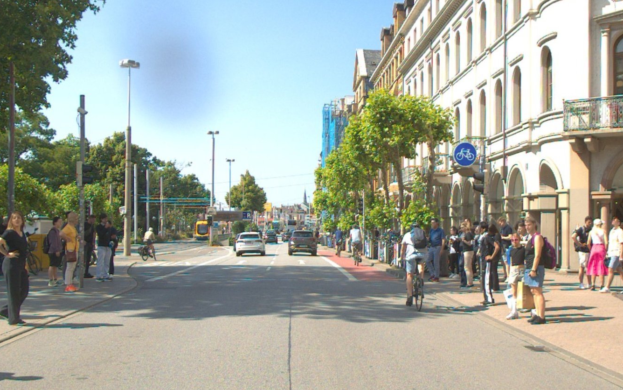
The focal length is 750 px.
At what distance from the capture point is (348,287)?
20308mm

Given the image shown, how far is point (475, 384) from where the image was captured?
25.6 ft

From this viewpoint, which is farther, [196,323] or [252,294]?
[252,294]

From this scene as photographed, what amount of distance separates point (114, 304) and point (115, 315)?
1882mm

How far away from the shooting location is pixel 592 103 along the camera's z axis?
24.7 meters

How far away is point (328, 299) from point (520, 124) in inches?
612

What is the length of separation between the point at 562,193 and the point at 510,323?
13730 mm

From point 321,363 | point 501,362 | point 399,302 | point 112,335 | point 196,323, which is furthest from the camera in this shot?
point 399,302

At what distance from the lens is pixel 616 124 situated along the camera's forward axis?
929 inches

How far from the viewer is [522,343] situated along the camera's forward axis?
10.9 metres

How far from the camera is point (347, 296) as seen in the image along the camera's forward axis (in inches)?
690

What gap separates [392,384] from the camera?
7.59m

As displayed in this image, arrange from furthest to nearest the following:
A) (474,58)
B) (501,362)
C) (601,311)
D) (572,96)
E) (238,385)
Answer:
(474,58)
(572,96)
(601,311)
(501,362)
(238,385)

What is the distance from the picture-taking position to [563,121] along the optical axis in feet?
85.4

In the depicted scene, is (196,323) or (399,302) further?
(399,302)

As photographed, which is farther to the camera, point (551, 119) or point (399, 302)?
point (551, 119)

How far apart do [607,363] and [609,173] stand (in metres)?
16.7

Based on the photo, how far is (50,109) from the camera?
28379 millimetres

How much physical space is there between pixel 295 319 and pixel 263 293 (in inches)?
217

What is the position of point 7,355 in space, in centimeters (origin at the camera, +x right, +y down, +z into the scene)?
(-366, 183, 899)

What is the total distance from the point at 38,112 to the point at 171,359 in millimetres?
23882

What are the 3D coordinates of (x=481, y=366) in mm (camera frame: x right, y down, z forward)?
(2039, 1962, 8985)

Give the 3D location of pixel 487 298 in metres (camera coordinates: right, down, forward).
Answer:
(3.79, 2.12, 16.22)
